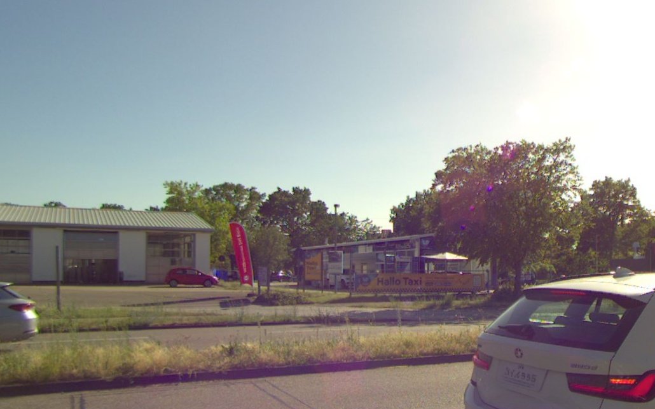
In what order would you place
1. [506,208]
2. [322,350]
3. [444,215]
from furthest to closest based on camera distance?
1. [444,215]
2. [506,208]
3. [322,350]

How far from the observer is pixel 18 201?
61.3 meters

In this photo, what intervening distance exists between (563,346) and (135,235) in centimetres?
5500

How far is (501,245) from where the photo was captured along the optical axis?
29411 mm

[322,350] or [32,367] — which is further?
[322,350]

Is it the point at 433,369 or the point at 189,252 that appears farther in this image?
the point at 189,252

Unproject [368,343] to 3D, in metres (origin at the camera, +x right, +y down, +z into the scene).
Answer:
(0.65, 2.07, 9.67)

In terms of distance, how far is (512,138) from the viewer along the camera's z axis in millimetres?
32052

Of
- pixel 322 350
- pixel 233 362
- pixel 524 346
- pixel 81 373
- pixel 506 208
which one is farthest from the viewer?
pixel 506 208

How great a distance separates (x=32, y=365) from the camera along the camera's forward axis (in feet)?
26.2

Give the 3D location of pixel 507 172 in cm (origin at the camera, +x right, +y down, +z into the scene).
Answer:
(982, -173, 3335)

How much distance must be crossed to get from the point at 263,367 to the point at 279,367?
9.5 inches

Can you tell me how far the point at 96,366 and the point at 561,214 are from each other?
91.6 feet

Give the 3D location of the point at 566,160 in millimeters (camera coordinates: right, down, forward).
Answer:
(12148, -2216, 30652)

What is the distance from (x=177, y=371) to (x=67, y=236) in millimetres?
49503

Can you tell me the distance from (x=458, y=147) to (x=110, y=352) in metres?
25.3

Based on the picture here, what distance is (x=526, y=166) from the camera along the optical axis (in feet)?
102

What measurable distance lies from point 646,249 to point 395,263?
152ft

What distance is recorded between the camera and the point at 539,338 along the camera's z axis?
3550mm

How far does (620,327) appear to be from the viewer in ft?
10.3

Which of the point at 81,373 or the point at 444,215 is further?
the point at 444,215

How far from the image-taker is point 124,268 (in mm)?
55073

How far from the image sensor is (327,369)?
869cm
